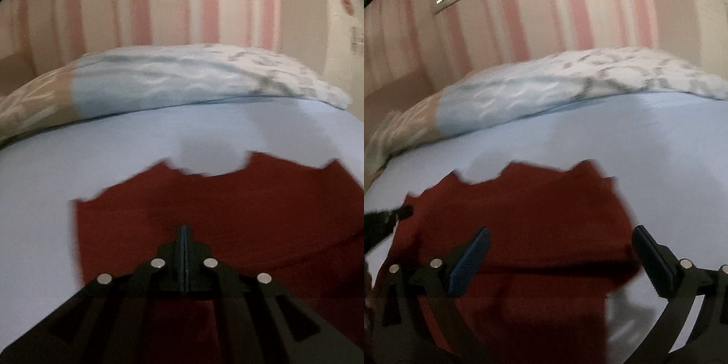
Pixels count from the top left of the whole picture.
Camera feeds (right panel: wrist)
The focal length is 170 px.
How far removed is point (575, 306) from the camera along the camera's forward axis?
0.405ft

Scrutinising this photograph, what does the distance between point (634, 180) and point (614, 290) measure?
0.16 m

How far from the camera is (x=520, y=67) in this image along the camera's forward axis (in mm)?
571

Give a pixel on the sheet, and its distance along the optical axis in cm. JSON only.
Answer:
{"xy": [699, 168], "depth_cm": 20.6}

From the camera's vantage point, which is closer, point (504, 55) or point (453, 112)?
point (453, 112)

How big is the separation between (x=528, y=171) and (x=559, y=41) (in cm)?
130.6

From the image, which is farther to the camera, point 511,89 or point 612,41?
point 612,41

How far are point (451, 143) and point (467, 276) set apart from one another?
1.890 feet

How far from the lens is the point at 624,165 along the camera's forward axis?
25.7 centimetres

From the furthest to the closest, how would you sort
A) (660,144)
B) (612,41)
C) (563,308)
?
(612,41) > (660,144) > (563,308)

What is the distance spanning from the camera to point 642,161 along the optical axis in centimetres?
25.3

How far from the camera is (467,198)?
0.27 m

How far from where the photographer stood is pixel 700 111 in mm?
322

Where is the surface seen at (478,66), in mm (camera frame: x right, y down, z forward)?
(-621, -1009, 1181)

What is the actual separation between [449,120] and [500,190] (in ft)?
1.48

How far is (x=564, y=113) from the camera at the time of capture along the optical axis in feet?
1.51

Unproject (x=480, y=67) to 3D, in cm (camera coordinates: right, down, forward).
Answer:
(-59.9, -99.4, 118.9)

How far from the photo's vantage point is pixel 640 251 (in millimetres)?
90
